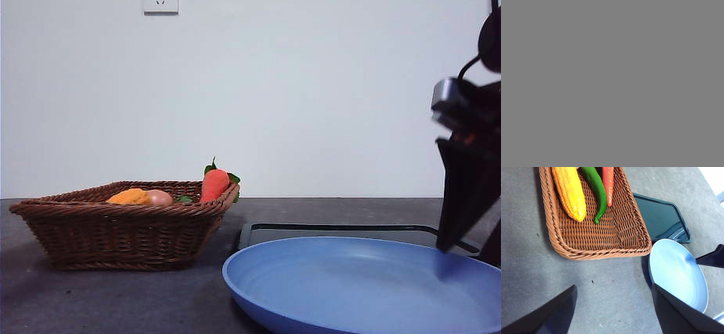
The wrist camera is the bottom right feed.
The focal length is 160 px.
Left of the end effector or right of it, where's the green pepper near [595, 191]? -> Left
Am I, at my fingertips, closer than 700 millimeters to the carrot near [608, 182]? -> Yes
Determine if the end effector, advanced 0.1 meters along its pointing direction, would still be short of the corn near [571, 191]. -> Yes
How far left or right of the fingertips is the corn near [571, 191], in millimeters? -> 79 millimeters to the left
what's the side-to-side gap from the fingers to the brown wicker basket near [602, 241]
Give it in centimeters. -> 3 centimeters to the left
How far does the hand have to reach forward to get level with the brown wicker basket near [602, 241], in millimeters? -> 208 millimeters
